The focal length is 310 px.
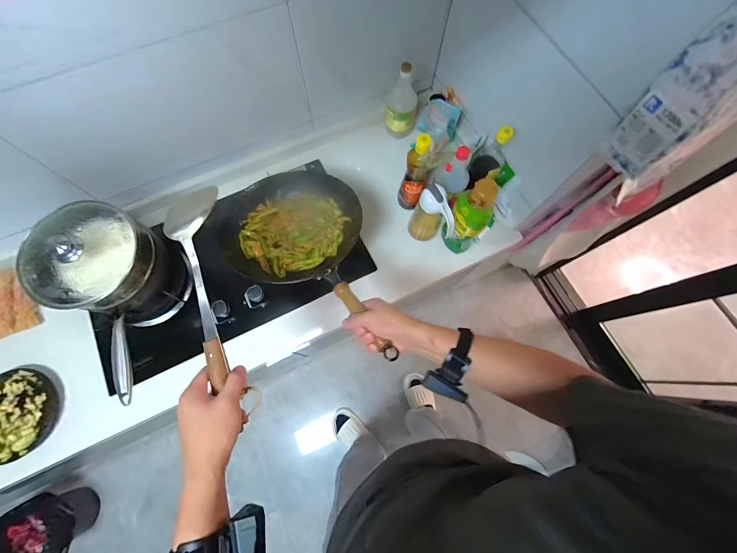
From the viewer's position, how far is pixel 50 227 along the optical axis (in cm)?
63.7

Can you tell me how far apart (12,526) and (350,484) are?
5.068 feet

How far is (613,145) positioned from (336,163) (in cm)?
73.1

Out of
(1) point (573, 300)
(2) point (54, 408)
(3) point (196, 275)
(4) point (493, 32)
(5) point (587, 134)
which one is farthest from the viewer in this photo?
(1) point (573, 300)

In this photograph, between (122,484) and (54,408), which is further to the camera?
(122,484)

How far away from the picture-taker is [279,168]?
995mm

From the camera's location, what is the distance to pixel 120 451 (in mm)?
1559

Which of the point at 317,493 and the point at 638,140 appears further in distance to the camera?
the point at 317,493

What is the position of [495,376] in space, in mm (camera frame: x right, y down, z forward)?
(203, 160, 497)

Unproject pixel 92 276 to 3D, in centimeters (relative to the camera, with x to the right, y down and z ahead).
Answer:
(-56.7, 0.0, 63.7)

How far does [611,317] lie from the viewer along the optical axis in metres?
2.011

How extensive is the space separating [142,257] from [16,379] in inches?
20.58

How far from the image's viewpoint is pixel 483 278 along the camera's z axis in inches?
69.02

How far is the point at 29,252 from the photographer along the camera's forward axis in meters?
0.642

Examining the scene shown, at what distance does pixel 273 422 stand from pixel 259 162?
4.141 feet

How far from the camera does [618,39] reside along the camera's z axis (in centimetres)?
48.4

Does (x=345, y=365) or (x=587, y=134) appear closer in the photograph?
(x=587, y=134)

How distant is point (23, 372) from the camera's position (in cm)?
80.4

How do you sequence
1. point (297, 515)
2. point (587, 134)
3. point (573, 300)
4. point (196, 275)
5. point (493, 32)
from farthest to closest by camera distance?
point (573, 300) → point (297, 515) → point (493, 32) → point (587, 134) → point (196, 275)

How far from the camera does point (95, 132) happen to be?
0.736m

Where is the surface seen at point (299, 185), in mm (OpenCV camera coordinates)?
(-176, -233, 795)

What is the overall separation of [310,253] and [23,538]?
1801 millimetres

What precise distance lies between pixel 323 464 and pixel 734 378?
7.759 ft
